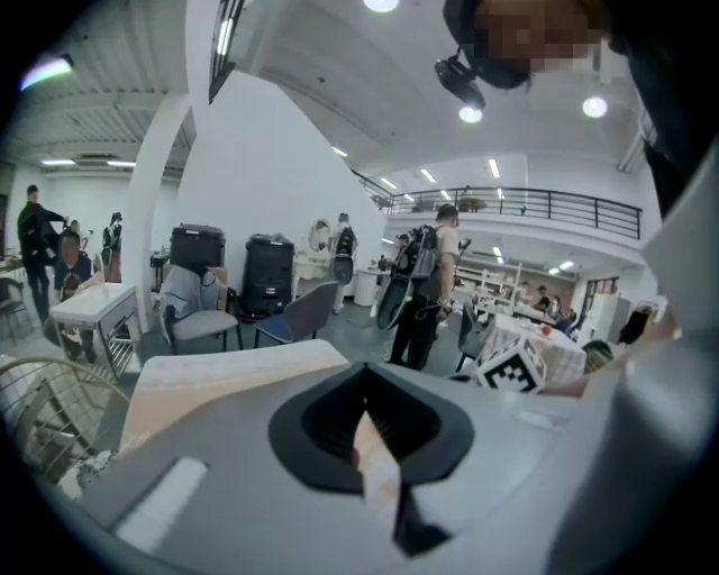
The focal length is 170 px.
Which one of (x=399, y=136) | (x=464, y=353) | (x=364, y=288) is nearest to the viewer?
(x=464, y=353)

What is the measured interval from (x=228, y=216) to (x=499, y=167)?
26.224 feet

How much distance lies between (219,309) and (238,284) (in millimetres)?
1256

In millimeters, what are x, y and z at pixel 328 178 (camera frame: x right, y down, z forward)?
(-587, -1851, 2750)

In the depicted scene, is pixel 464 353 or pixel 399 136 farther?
pixel 399 136

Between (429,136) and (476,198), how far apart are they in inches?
103.90

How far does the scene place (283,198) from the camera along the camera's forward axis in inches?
91.69

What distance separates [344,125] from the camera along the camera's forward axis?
4.860 metres

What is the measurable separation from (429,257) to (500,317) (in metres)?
0.898

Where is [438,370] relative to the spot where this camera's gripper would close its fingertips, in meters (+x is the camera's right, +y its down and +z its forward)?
(0.876, 0.971, 1.590)

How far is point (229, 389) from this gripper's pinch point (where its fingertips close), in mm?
434

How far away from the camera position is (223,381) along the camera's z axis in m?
0.319

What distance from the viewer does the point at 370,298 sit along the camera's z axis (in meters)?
3.469

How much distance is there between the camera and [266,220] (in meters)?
2.243

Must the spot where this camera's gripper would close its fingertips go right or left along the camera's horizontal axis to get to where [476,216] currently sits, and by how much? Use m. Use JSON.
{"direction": "right", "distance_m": 3.053}

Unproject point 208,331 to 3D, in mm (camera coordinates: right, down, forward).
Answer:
(-908, 306, 780)

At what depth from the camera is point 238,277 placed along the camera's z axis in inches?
83.34

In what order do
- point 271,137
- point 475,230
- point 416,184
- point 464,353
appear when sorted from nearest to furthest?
1. point 464,353
2. point 271,137
3. point 475,230
4. point 416,184

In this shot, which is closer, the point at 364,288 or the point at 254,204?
the point at 254,204

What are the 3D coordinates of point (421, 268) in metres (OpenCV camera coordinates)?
(0.442, -0.085, 1.191)

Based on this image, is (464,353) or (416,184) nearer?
(464,353)

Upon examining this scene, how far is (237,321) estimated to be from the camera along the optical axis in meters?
0.999

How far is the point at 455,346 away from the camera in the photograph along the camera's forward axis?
2.330 metres

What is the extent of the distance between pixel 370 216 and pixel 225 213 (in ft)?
9.125

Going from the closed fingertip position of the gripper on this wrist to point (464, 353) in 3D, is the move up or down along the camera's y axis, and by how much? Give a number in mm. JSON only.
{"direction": "down", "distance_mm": 552}

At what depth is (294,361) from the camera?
1.598 feet

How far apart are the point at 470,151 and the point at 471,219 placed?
9.507ft
